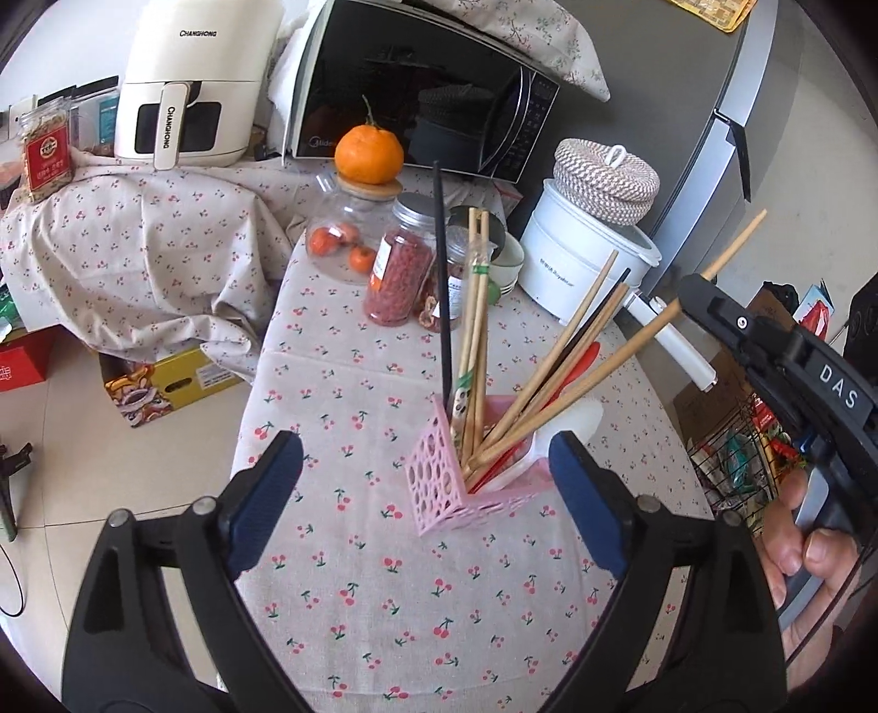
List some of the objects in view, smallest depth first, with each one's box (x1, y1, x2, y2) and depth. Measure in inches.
1. white plastic spoon: [479, 399, 603, 494], 7.8 in
2. pink plastic basket: [406, 396, 554, 535], 7.9 in
3. wooden chopstick: [481, 250, 618, 450], 8.5 in
4. orange fruit: [334, 101, 404, 185], 12.8 in
5. jar with silver lid: [364, 193, 435, 326], 12.9 in
6. woven basket: [554, 139, 660, 225], 13.6 in
7. orange fruit: [331, 223, 360, 245], 15.5 in
8. jar with silver lid: [414, 228, 469, 333], 15.5 in
9. black microwave oven: [286, 0, 559, 183], 16.3 in
10. orange fruit: [307, 227, 340, 257], 16.4 in
11. yellow cardboard box: [99, 348, 241, 427], 16.7 in
12. orange fruit: [348, 245, 376, 274], 16.8 in

